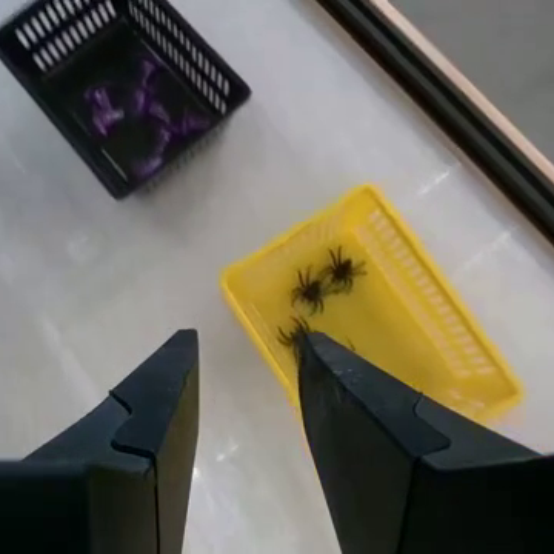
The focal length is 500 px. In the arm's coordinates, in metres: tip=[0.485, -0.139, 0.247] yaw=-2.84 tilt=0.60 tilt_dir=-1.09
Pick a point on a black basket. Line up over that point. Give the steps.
Black basket: pixel (134, 86)
Going straight down, the gripper lands at: (269, 384)
Error right in the image ≈ -0.096 m
Error up in the image ≈ 0.221 m
Image right, in the arm's axes = (cos(yaw), sin(yaw)) = (cos(-2.84), sin(-2.84)) = (-0.955, -0.297)
Image up, in the arm's axes = (-sin(yaw), cos(yaw)) = (0.297, -0.955)
Move = error right × image right + error up × image up = -0.096 × (-0.955, -0.297) + 0.221 × (0.297, -0.955) = (0.157, -0.183) m
Target = tip + move = (0.485, -0.139) + (0.157, -0.183) = (0.642, -0.322) m
Length of the move = √(0.157² + (-0.183)²) = 0.241 m
Lined up to begin with (within 0.02 m)? 0.241 ≥ 0.02, so no
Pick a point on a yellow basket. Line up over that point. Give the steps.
Yellow basket: pixel (397, 317)
Going straight down, the gripper lands at: (269, 384)
Error right in the image ≈ 0.087 m
Error up in the image ≈ 0.044 m
Image right, in the arm's axes = (cos(yaw), sin(yaw)) = (cos(-2.84), sin(-2.84)) = (-0.955, -0.297)
Image up, in the arm's axes = (-sin(yaw), cos(yaw)) = (0.297, -0.955)
Move = error right × image right + error up × image up = 0.087 × (-0.955, -0.297) + 0.044 × (0.297, -0.955) = (-0.070, -0.068) m
Target = tip + move = (0.485, -0.139) + (-0.070, -0.068) = (0.415, -0.207) m
Length of the move = √((-0.070)² + (-0.068)²) = 0.098 m
Lined up to begin with (within 0.02 m)? 0.098 ≥ 0.02, so no
